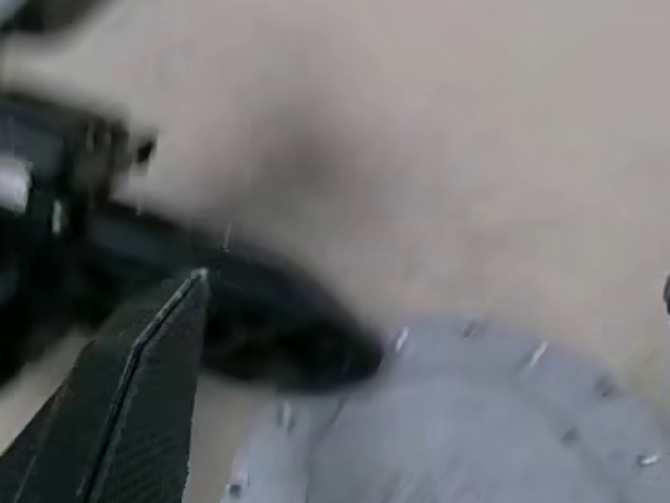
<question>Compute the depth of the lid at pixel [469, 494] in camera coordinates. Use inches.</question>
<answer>6.1 in</answer>
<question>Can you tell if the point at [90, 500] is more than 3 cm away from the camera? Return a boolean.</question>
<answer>True</answer>
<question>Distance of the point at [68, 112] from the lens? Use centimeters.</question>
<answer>14.7 cm</answer>
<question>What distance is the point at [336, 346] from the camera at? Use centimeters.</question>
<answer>16.7 cm</answer>
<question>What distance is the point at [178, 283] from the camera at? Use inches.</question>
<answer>4.1 in</answer>
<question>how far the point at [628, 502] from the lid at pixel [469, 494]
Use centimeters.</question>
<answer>3.3 cm</answer>
